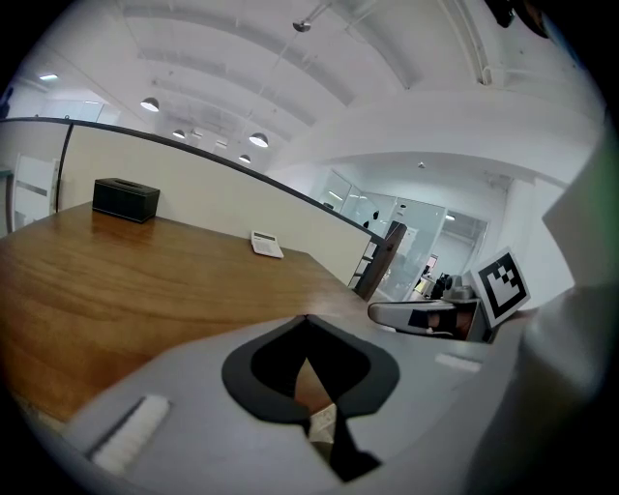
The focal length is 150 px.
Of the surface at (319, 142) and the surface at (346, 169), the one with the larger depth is the surface at (346, 169).
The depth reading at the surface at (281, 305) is 0.29 m.
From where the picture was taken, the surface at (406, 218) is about 2.98 m away.
